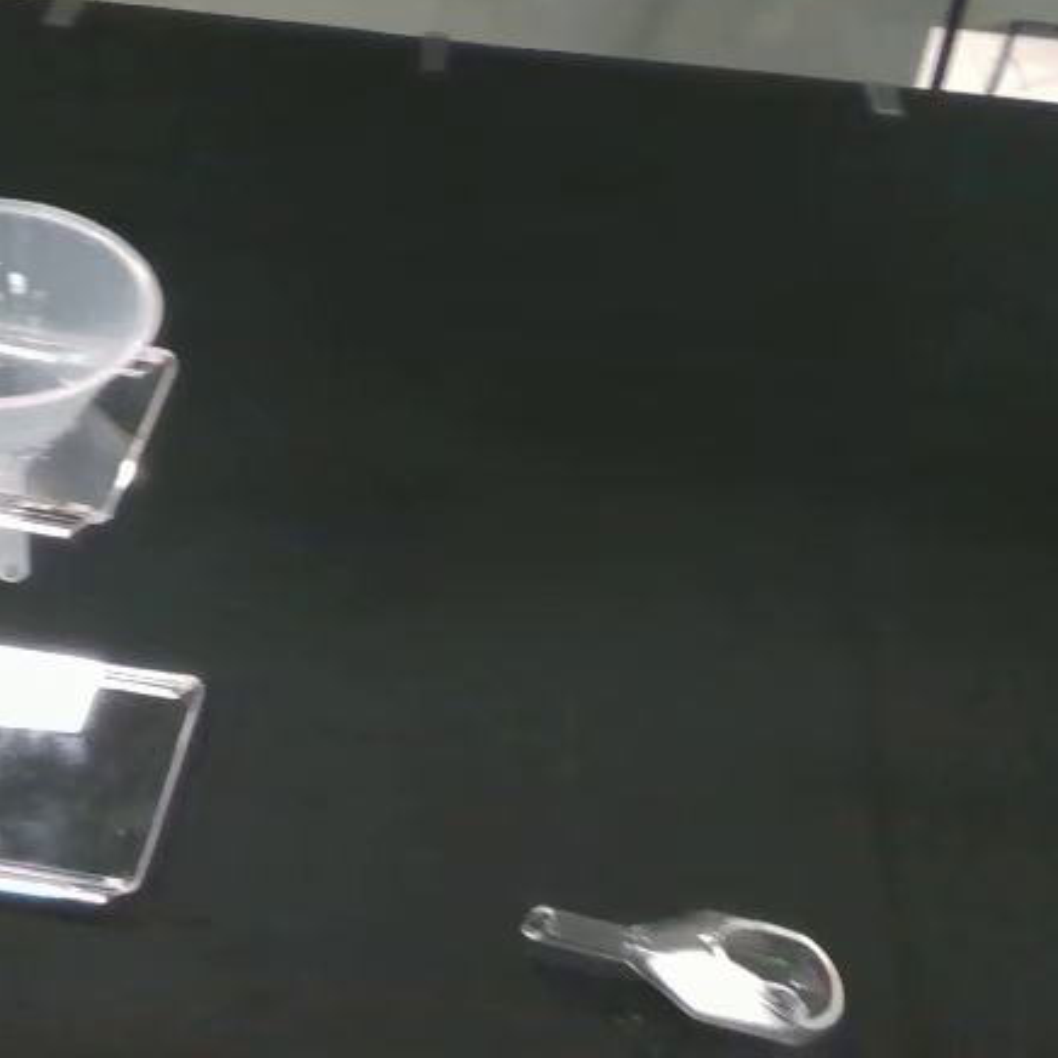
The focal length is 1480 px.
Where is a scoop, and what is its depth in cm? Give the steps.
Position in the image: (714, 974)
Edges: (528, 915), (844, 1003)
Size in pixels = √((844 - 528)² + (1003 - 915)²) = 328 px
Actual size ≈ 10.8 cm
Distance = focal length × actual size / size in pixels = 1480 × 10.8 / 328 = 48.7 cm
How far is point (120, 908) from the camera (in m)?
0.514
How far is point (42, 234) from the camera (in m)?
0.430
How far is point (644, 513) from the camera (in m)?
0.679
